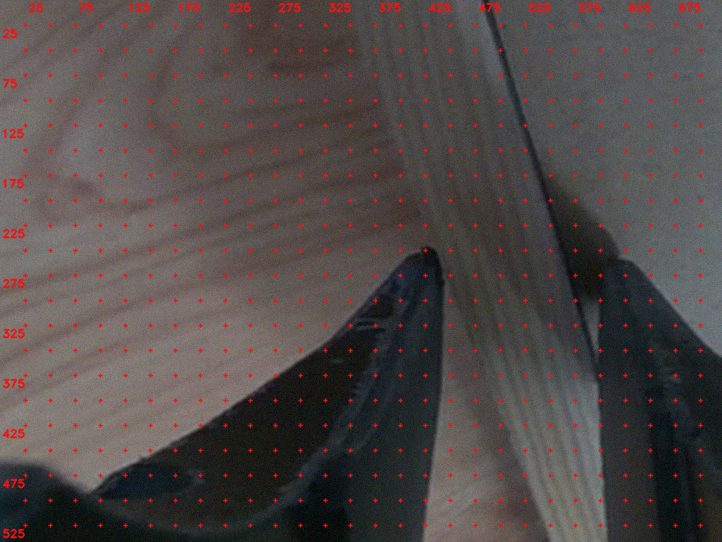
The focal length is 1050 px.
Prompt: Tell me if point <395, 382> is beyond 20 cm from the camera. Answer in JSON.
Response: {"answer": false}

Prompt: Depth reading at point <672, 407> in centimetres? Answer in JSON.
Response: {"answer_cm": 9.0}

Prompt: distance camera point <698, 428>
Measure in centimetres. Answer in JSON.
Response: {"answer_cm": 8.5}

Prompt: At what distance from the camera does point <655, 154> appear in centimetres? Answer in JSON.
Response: {"answer_cm": 14.6}

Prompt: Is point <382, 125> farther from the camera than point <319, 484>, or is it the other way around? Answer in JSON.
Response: {"answer": "point <382, 125>"}

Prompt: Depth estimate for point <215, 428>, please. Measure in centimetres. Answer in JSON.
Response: {"answer_cm": 9.1}

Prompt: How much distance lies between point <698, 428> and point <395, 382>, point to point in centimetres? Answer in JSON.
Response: {"answer_cm": 2.9}

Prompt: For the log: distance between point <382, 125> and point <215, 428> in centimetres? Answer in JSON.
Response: {"answer_cm": 6.4}

